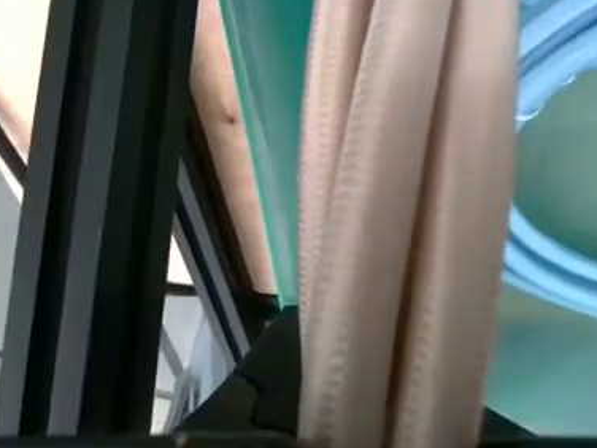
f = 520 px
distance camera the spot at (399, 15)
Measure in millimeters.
64 mm.

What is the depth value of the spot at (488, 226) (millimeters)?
Depth: 65 mm.

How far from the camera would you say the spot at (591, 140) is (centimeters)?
I'd estimate 16.9 cm.

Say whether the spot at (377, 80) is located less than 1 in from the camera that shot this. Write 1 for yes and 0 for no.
0

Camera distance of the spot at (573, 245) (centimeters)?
Its depth is about 18.9 cm.

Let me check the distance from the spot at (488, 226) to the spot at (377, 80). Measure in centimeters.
Close to 2.3 cm.

